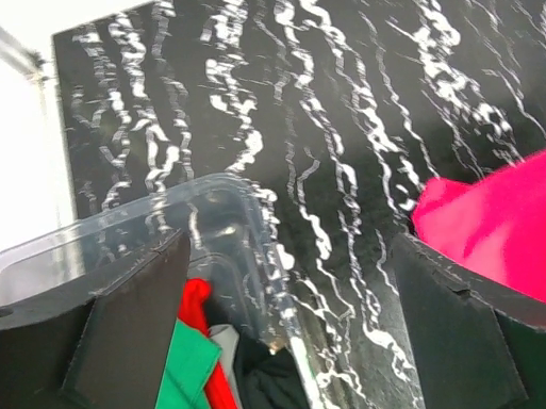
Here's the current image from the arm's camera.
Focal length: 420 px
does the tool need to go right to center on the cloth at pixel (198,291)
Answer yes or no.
no
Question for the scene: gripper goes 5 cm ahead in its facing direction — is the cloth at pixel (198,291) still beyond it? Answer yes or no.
yes
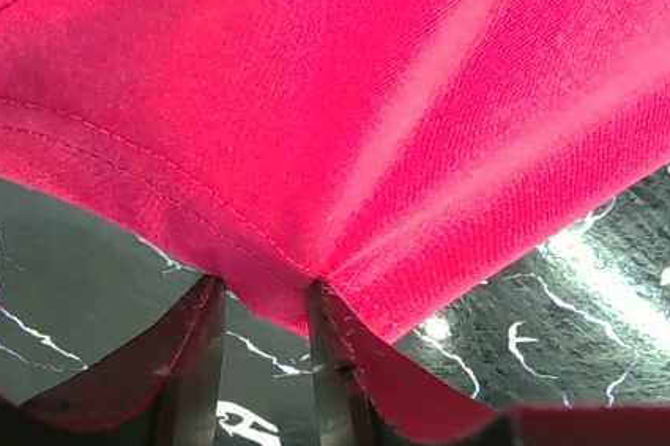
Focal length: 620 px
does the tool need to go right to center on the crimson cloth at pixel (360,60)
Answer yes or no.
yes
